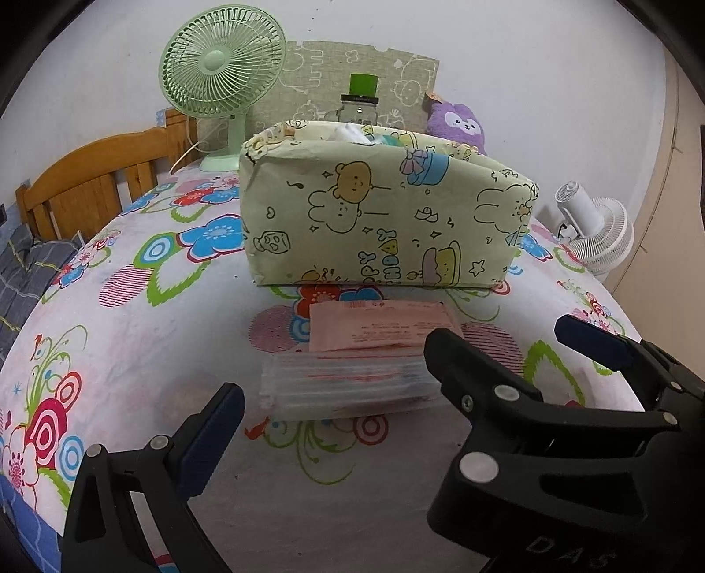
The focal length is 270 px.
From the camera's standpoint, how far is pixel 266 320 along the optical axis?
163mm

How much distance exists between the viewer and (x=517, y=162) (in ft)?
1.948

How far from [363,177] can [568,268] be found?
319mm

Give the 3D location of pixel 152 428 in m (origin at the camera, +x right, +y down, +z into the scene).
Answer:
(-0.103, 0.061, 0.099)

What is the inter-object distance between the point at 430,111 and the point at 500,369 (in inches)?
26.50

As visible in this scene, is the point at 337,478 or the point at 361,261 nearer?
the point at 337,478

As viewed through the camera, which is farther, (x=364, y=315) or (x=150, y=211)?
(x=150, y=211)

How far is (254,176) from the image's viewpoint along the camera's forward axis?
122mm

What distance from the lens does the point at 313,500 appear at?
9.2 cm

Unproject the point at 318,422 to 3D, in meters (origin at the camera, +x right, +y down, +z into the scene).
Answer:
(-0.017, 0.054, 0.120)

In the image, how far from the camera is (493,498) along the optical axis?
0.108 ft

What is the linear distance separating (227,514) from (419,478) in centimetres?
8.6

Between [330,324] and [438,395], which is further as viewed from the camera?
[330,324]

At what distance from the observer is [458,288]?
0.209 metres

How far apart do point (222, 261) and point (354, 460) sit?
0.181m

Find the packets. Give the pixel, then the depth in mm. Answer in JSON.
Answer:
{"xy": [352, 375], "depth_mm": 125}

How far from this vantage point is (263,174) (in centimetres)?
12.2

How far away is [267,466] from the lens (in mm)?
100
